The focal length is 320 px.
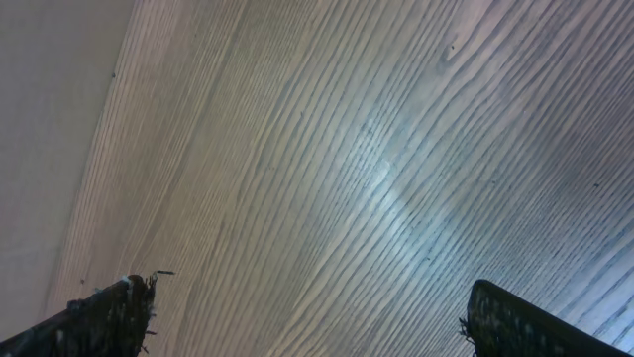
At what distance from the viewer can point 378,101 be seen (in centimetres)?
27.9

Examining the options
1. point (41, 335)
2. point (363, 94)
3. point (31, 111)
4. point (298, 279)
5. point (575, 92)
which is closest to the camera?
point (41, 335)

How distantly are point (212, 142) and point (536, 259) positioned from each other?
323 millimetres

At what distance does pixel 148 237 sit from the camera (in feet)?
1.378

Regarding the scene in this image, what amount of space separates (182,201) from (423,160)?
282 mm

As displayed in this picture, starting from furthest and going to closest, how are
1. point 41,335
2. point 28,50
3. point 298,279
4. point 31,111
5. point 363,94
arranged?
1. point 31,111
2. point 28,50
3. point 298,279
4. point 363,94
5. point 41,335

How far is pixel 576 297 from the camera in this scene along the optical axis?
0.744ft

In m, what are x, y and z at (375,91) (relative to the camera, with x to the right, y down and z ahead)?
(0.054, -0.074, 0.280)

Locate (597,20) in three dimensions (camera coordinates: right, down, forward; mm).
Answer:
(189, -104, 213)

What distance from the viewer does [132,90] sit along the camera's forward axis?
418mm

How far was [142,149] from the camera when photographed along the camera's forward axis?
1.363 ft

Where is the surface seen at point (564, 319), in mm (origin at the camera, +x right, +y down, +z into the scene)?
(181, 103, 230)

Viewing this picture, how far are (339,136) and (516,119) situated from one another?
0.141 meters

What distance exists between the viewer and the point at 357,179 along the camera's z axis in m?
0.292

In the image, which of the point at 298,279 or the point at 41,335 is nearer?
the point at 41,335

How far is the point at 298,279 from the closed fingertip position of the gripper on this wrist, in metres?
0.240

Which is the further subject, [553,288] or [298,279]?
[298,279]

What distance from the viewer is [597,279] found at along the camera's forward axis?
221mm

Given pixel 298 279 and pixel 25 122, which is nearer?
pixel 298 279

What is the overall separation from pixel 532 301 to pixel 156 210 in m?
0.408

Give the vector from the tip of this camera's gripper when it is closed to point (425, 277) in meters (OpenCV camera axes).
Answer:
(0.094, 0.050, 0.176)

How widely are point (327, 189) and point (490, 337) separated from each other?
8.94 inches

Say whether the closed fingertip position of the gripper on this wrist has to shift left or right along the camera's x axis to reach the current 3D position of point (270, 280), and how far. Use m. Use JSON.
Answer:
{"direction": "left", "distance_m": 0.045}

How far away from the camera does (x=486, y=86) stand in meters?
0.243

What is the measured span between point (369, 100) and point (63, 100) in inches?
15.32

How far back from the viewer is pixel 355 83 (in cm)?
28.8

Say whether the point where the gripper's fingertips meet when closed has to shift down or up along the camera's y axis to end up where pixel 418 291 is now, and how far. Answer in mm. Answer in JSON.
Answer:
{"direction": "down", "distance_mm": 63}
